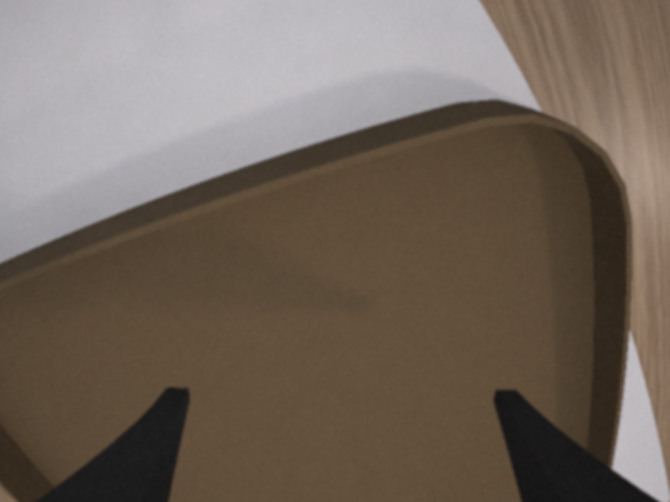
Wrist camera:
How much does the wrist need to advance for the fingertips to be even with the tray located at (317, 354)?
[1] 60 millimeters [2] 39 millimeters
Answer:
2
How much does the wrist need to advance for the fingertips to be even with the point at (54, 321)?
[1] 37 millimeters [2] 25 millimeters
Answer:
1
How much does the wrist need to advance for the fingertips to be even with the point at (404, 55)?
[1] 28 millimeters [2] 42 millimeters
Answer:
2
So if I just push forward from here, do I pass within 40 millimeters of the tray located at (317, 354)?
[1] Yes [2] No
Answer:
1
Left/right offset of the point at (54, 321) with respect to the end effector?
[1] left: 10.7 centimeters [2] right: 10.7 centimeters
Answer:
1
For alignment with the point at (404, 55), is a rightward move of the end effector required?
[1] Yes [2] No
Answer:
1
